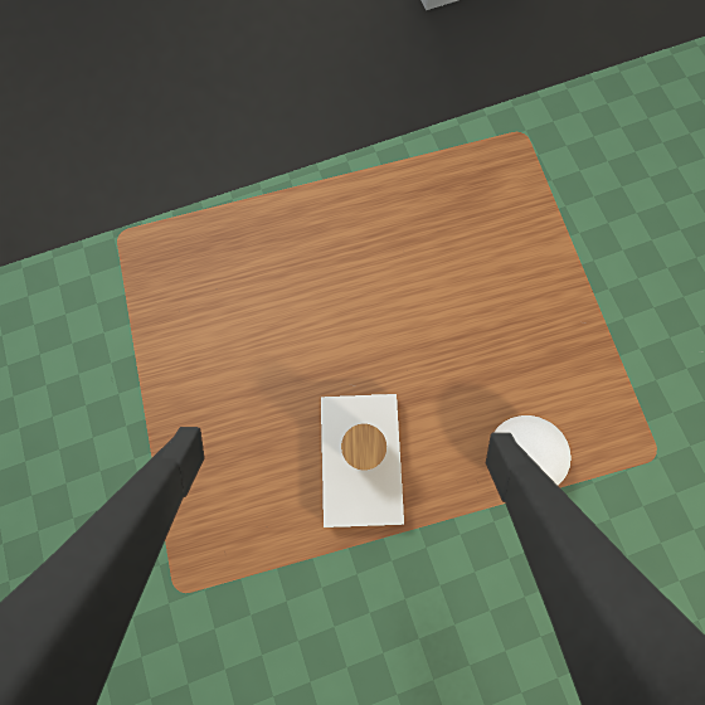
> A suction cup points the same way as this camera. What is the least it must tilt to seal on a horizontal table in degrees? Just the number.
13
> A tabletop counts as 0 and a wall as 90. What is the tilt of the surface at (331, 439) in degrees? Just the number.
0
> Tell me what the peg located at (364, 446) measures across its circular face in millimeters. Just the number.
28
